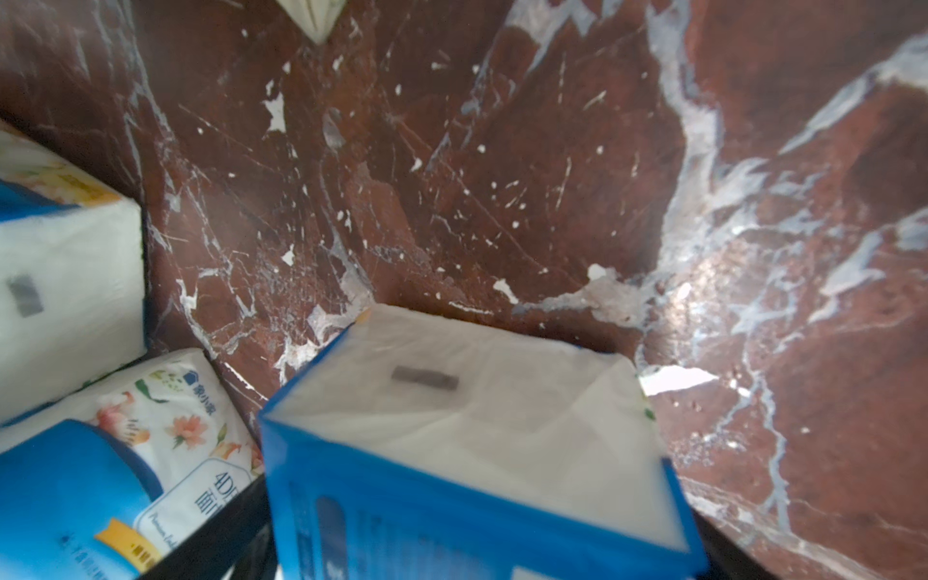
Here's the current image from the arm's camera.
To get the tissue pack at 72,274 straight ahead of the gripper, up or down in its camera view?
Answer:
up
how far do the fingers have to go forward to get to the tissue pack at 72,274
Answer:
56 mm
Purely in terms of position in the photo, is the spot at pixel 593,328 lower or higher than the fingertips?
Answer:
higher
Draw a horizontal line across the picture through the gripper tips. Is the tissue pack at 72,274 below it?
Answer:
no
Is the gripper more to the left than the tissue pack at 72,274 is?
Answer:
no
